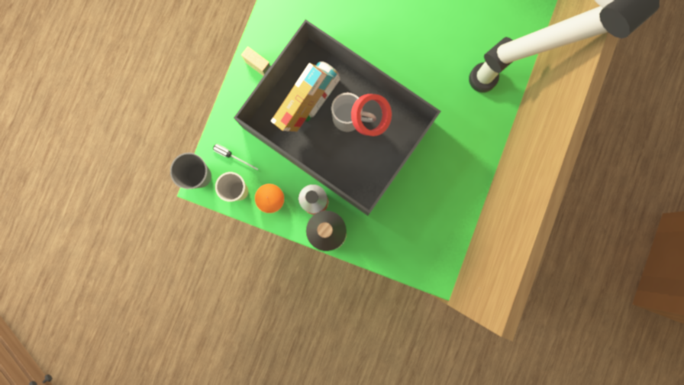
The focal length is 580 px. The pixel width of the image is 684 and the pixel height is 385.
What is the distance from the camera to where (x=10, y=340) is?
2.01 m

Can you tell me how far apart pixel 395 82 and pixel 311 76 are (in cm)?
21.0

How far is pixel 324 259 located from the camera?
2.09 m

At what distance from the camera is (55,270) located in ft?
6.87

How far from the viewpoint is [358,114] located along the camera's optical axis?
4.523 feet

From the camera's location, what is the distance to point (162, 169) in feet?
6.97

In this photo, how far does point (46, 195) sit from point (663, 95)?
7.496ft

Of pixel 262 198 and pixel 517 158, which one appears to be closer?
pixel 517 158

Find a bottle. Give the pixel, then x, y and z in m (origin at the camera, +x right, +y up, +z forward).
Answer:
(326, 231), at (-0.032, -0.078, 1.178)

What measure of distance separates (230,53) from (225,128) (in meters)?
0.74

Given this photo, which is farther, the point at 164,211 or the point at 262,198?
the point at 164,211

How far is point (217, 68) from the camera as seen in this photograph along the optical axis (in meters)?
2.16

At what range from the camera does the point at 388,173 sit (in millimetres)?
1497

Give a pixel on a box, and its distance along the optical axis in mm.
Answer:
(256, 61), 1468 mm

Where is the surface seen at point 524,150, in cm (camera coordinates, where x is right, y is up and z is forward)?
(40.2, 9.4, 128.3)

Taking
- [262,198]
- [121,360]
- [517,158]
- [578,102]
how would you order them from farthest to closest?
1. [121,360]
2. [262,198]
3. [517,158]
4. [578,102]

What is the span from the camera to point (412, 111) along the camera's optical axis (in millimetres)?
1511

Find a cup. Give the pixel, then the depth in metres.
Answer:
(190, 171), 1.501 metres

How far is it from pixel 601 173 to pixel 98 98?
186.6 centimetres

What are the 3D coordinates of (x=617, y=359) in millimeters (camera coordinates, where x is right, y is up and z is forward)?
(970, -588, 2048)
